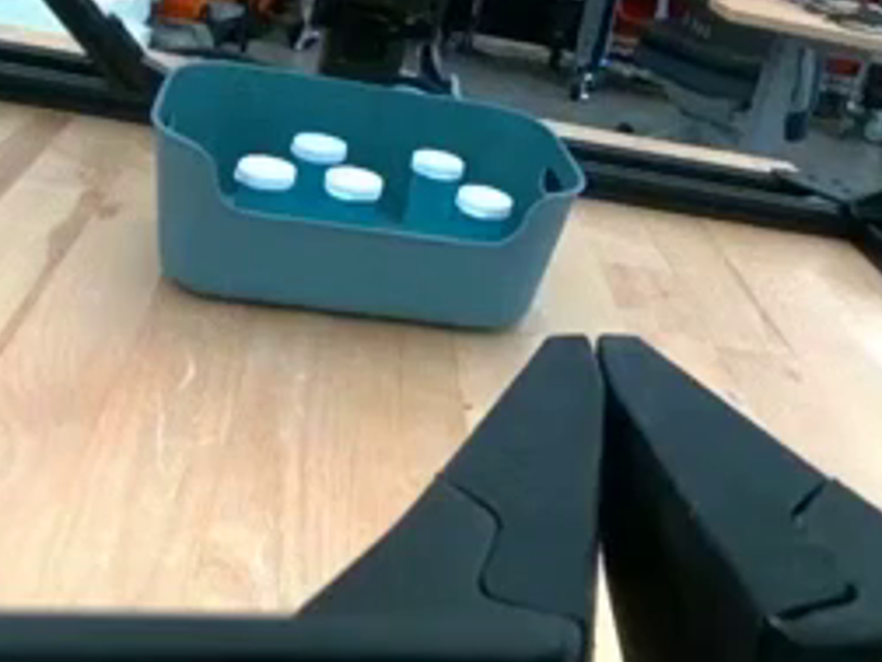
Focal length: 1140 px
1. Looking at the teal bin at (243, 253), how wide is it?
Looks like 18.3cm.
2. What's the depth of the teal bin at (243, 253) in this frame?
50.8cm.
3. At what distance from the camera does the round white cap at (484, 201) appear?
Maybe 53.8cm.
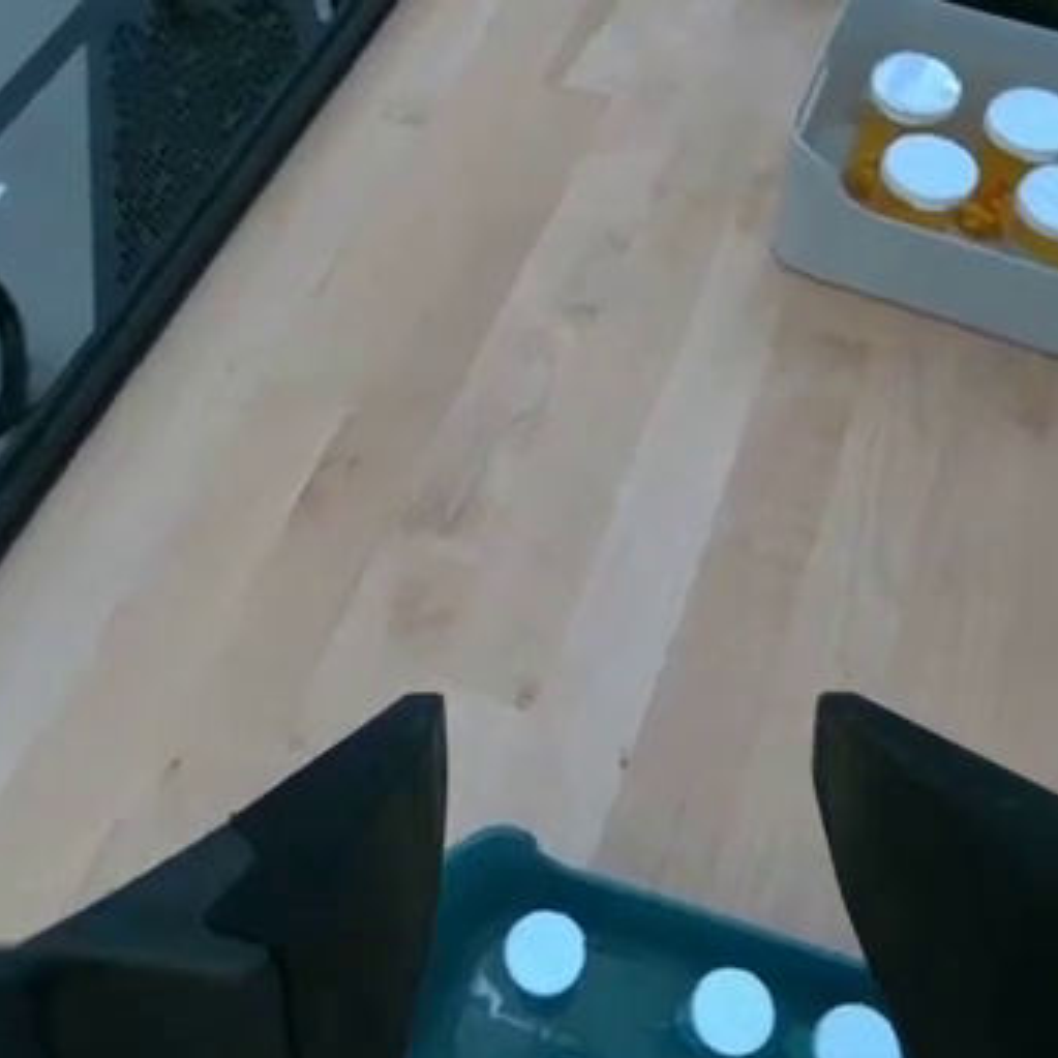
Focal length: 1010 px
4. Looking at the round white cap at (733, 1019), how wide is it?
Looks like 2.7cm.
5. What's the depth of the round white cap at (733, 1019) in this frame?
32.0cm.
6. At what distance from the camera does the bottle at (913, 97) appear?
Maybe 50.3cm.
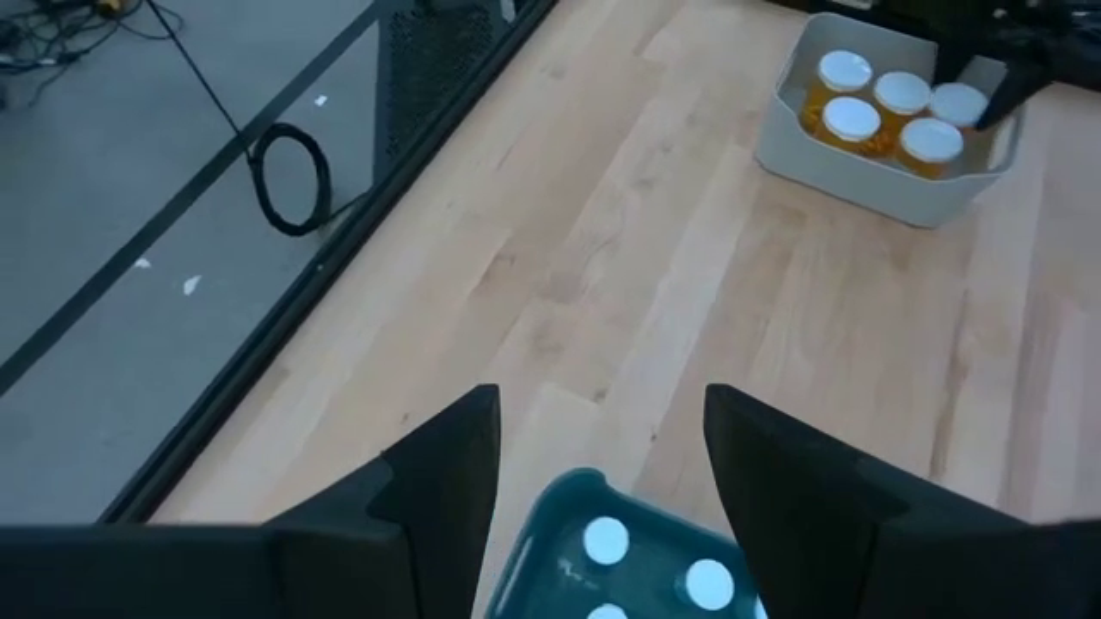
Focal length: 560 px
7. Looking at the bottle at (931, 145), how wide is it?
Looks like 4.4cm.
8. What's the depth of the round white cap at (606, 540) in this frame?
32.6cm.
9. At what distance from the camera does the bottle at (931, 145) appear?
Maybe 45.5cm.
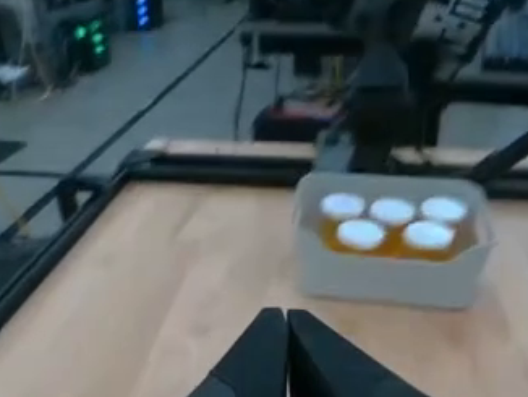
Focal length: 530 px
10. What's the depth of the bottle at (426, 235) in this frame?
50.8cm.
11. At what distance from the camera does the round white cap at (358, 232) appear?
Maybe 51.7cm.
